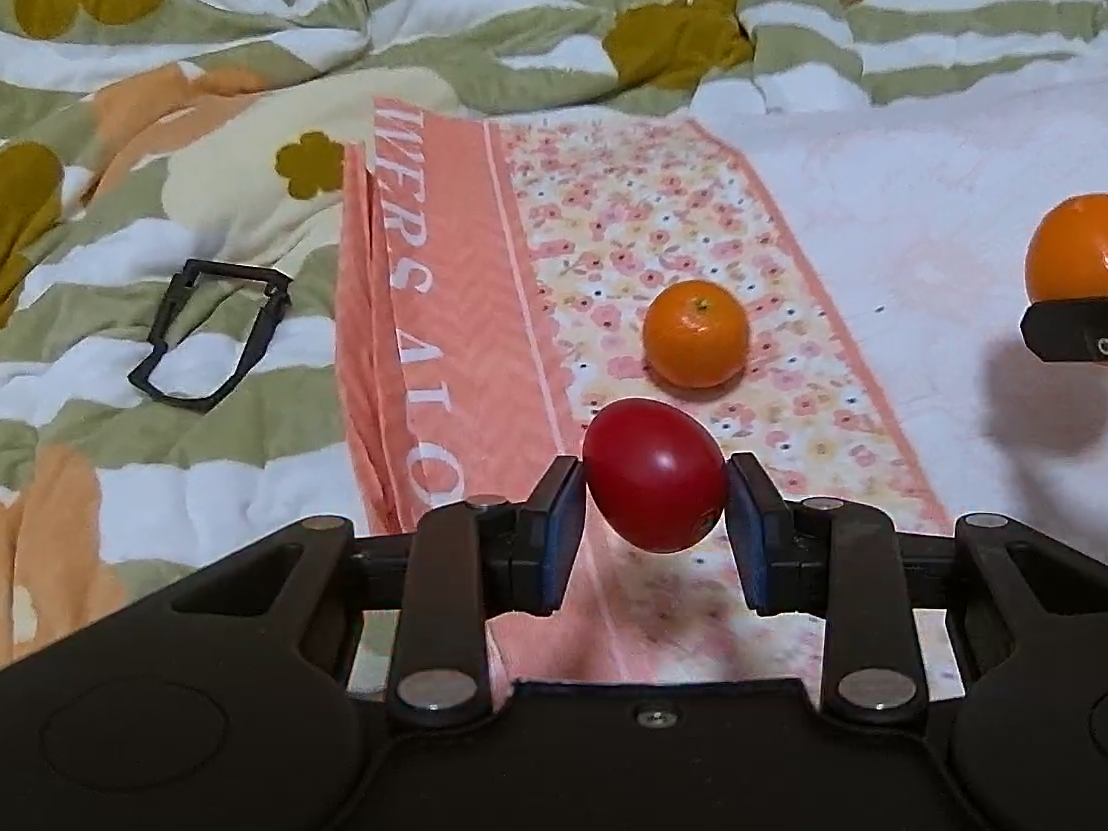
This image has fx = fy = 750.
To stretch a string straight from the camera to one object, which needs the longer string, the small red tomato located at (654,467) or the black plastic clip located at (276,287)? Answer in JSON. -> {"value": "the black plastic clip"}
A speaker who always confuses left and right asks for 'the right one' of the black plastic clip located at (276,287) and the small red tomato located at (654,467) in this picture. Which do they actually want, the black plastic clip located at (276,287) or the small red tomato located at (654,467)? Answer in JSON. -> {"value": "the black plastic clip"}
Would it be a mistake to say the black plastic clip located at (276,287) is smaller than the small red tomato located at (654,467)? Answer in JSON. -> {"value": "yes"}
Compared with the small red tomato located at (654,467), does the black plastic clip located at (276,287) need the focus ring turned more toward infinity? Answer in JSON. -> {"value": "yes"}
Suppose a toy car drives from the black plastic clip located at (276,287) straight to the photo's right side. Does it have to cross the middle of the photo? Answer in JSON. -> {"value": "yes"}
